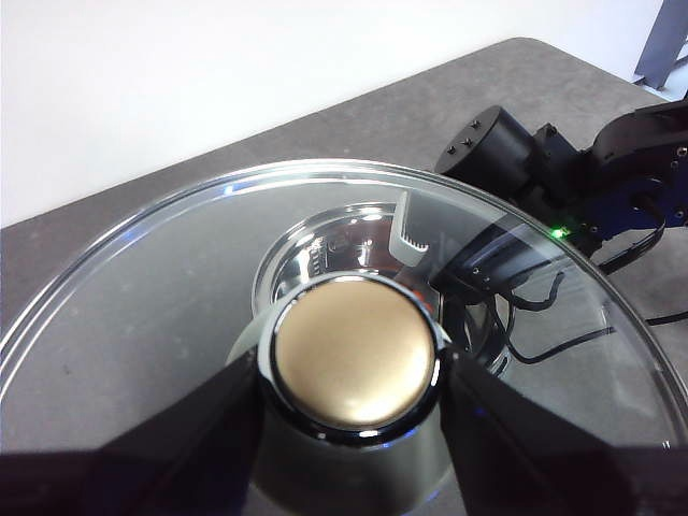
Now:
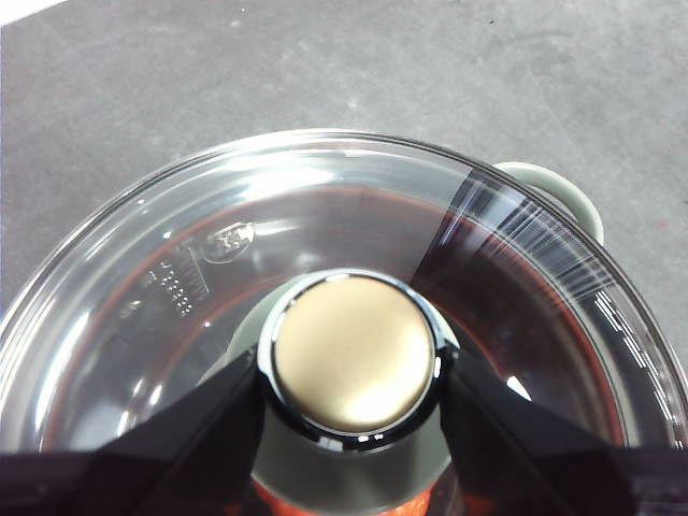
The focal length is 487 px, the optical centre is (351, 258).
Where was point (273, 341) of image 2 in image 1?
moved
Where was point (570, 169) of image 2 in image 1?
hidden
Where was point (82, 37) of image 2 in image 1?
[259, 156]
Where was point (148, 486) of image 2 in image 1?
on the gripper
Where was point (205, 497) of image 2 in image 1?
on the gripper
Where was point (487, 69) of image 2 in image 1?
hidden
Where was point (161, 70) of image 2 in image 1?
hidden
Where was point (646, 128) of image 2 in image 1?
hidden
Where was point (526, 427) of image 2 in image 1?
on the gripper
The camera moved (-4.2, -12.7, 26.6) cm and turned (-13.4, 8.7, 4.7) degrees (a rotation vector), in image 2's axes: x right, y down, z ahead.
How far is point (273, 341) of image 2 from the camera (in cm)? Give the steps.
In image 1: it moved, so can't triangulate
Estimated depth ≈ 11.2 cm
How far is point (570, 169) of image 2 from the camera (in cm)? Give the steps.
In image 1: hidden, so can't triangulate
Estimated depth ≈ 41.1 cm
